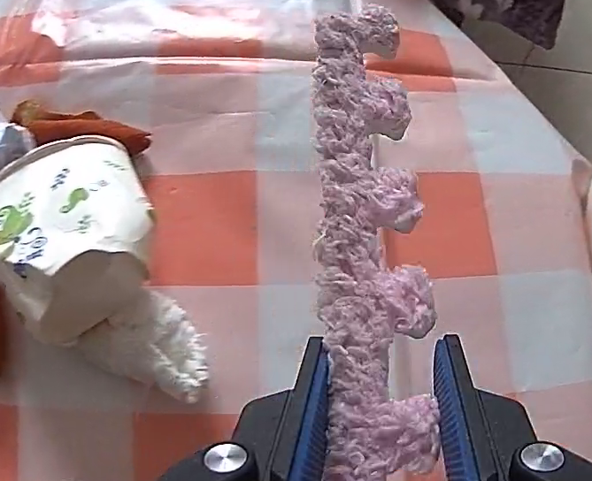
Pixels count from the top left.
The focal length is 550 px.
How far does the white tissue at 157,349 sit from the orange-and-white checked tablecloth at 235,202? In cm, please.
8.4
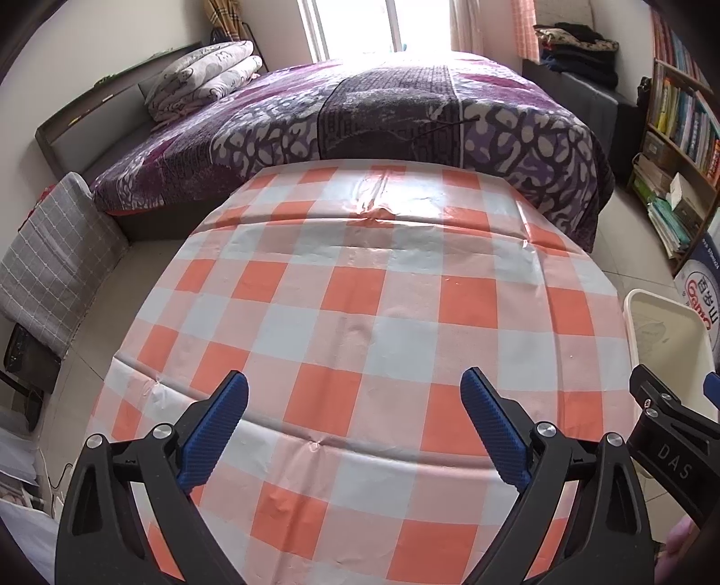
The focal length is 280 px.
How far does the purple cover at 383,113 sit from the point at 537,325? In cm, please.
41.3
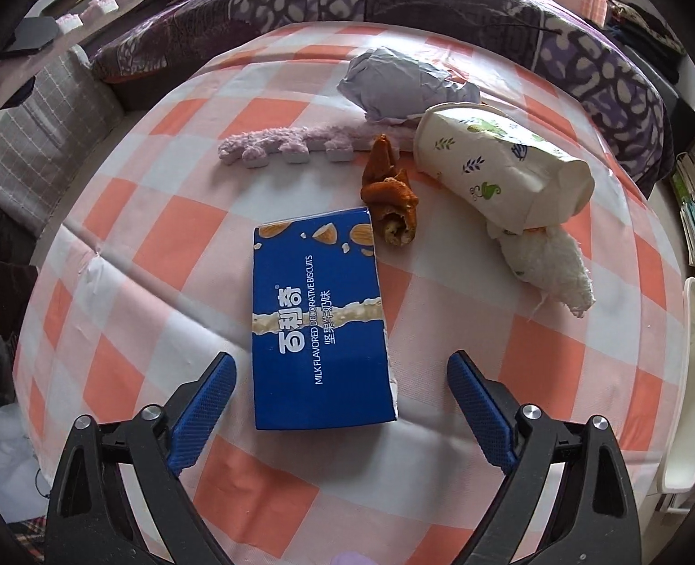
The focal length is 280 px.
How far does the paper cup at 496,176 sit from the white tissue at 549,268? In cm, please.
4.8
